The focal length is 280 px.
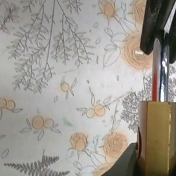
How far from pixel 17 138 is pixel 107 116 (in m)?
0.088

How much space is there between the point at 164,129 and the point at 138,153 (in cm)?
1.5

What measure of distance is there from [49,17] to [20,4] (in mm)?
26

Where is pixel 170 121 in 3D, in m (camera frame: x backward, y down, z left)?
(-0.100, 0.012, -0.030)

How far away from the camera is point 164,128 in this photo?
0.100 m

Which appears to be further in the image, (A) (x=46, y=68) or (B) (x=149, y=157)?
(A) (x=46, y=68)

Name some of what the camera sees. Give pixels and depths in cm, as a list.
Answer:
- silver shackle (158, 76): 11.2 cm
- padlock (158, 140): 10.0 cm

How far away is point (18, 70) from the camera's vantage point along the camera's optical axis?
284 millimetres

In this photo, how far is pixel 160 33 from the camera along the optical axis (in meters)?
0.114

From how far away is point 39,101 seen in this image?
0.288 metres

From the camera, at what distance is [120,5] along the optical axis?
0.295m

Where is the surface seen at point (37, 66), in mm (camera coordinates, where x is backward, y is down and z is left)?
(-286, -20, 45)

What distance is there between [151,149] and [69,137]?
0.202 m

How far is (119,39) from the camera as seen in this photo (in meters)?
0.297

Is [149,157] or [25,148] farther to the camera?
[25,148]

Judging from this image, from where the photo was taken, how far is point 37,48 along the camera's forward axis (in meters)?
0.285

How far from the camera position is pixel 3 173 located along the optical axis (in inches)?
11.31
